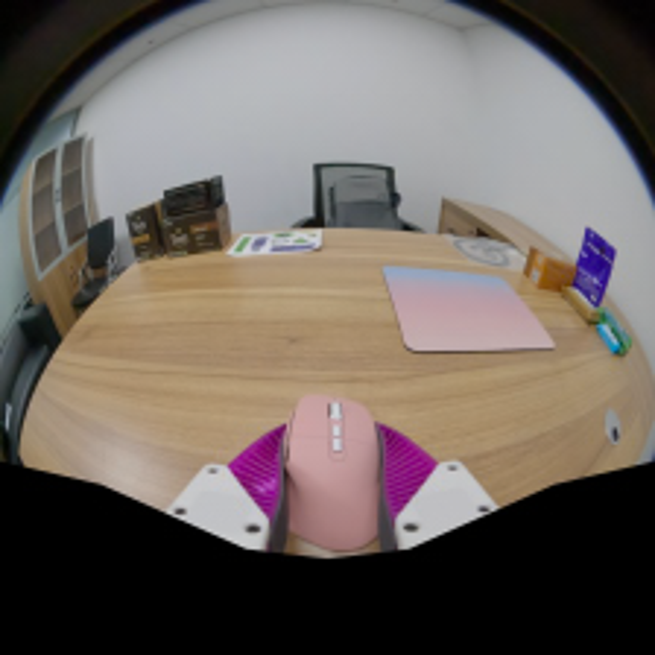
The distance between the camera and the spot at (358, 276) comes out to 41 cm.
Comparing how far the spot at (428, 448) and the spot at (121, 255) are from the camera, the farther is the spot at (121, 255).
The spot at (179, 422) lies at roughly 20 cm from the camera.
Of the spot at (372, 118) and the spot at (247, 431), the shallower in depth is the spot at (247, 431).
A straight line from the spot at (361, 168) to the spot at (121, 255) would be 216 cm long.
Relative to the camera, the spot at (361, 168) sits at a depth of 113 cm.
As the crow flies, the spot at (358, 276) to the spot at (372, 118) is 148 cm.
